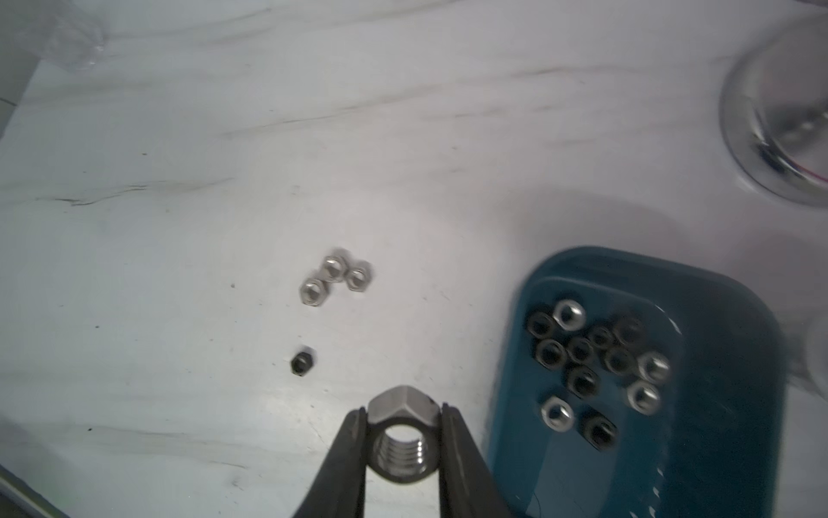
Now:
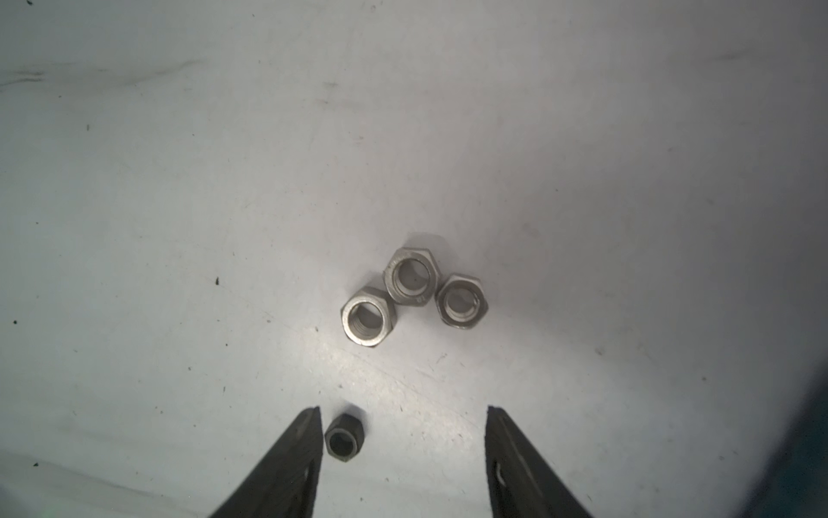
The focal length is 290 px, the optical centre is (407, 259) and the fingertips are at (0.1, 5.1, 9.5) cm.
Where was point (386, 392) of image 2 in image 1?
[324, 335]
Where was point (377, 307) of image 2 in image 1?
[317, 288]
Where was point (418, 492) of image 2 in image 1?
[343, 394]
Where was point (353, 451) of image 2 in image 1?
[306, 370]
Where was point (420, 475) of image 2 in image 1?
[344, 382]
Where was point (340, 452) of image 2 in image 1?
[299, 370]
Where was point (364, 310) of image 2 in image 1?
[311, 290]
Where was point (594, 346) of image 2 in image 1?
[422, 295]
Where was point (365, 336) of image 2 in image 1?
[310, 301]
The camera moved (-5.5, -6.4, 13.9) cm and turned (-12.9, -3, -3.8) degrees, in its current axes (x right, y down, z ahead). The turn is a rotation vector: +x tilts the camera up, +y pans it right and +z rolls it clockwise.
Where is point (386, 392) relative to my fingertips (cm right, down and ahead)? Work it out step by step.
Same point in image 1: (324, 335)
Lens distortion: small
With the camera's turn undone = (324, 335) rotated by (12.9, 3, 3.8) degrees = (340, 263)
Shift in y = 263 - 392 = -129 px
Pixels from centre = 263 - 259 = 4 px
Depth = (focal length * move down - pixels from centre * move ahead) / shift = (290 * (-6.4) - 4 * 13.9) / (-129) = (-1856 - 55.6) / (-129) = -1911.6 / (-129) = 14.8 cm
Right of the camera ≈ -1.1 cm
Down from the camera ≈ 6.4 cm
From the fingertips = (right, down, depth) - fingertips = (-1.1, 6.4, 14.8) - (0.1, 5.1, 9.5) = (-1.2, 1.3, 5.3) cm
Between the fingers? no
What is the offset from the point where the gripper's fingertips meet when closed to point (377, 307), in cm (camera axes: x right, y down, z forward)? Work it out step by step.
Same point in image 1: (317, 288)
Lens distortion: small
With the camera's turn undone = (317, 288) rotated by (12.9, 3, 3.8) degrees = (333, 217)
Shift in y = 217 - 307 = -90 px
Pixels from centre = 217 - 259 = -42 px
Depth = (focal length * move down - pixels from centre * move ahead) / shift = (290 * (-6.4) - (-42) * 13.9) / (-90) = (-1856 - (-583.8)) / (-90) = -1272.2 / (-90) = 14.1 cm
Right of the camera ≈ -1.4 cm
Down from the camera ≈ 2.2 cm
From the fingertips = (right, down, depth) - fingertips = (-1.4, 2.2, 14.1) - (0.1, 5.1, 9.5) = (-1.5, -2.9, 4.6) cm
Between the fingers? no
